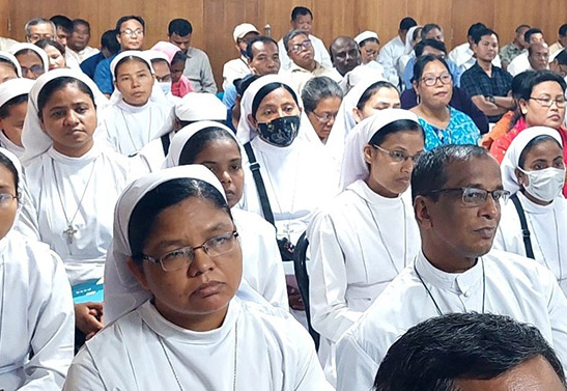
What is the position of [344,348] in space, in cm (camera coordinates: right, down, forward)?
(16, 39, 269)

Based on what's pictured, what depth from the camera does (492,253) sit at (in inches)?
114

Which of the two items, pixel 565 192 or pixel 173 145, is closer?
pixel 173 145

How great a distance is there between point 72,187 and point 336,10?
30.6ft

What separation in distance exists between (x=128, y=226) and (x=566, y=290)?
2.38 m

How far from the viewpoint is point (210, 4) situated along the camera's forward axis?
40.6ft

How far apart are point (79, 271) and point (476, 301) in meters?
1.94

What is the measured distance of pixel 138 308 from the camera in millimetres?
2396

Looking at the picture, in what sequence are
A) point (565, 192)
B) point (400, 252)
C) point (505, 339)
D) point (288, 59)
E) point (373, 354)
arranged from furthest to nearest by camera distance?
point (288, 59)
point (565, 192)
point (400, 252)
point (373, 354)
point (505, 339)

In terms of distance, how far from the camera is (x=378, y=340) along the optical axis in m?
2.66

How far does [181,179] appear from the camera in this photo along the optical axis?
2383 mm

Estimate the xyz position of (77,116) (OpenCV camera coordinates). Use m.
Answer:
(-0.86, -0.33, 4.41)

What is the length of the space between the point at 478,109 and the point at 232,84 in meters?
2.13

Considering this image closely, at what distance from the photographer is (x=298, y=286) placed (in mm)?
4352

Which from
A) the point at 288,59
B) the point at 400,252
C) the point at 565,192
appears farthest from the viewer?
the point at 288,59

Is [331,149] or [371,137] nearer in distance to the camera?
[371,137]

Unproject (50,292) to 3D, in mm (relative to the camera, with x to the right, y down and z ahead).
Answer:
(-698, 292, 3191)

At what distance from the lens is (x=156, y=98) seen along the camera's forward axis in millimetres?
7450

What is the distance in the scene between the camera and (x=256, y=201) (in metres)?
4.66

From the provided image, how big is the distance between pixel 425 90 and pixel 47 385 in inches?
141

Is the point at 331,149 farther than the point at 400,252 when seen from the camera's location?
Yes

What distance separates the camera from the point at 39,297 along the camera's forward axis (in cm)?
316

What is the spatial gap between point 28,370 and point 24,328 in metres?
0.12
